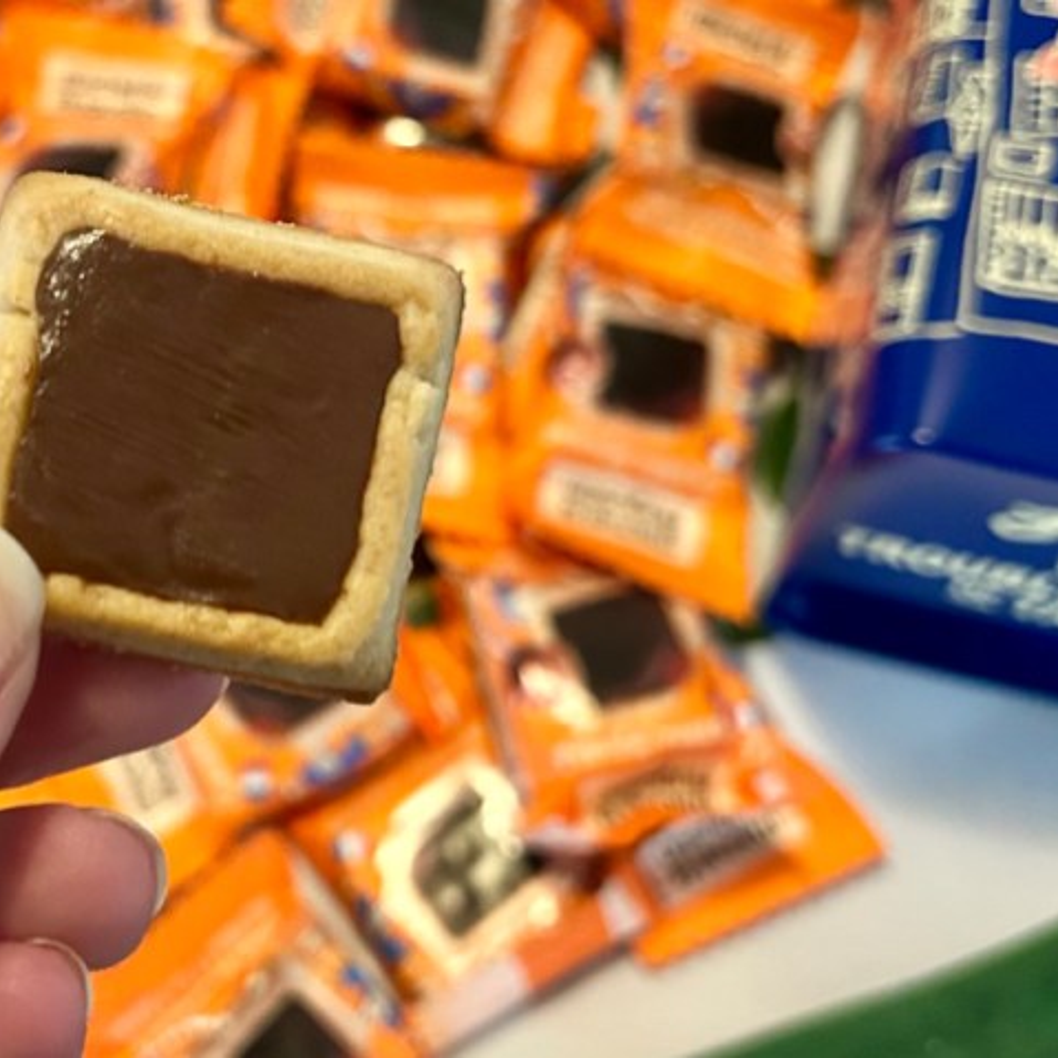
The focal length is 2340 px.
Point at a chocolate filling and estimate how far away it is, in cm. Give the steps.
Position in the image: (197, 431)
Endpoints: (38, 316), (356, 533)
Size in the image = √((356 - 38)² + (533 - 316)²) = 385 px
True size ≈ 3.0 cm
Distance = focal length · true size / size in the image = 2340 · 3.0 / 385 = 18.2 cm
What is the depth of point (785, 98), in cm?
31.5
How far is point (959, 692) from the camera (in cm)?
28.8
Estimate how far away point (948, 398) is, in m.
0.240
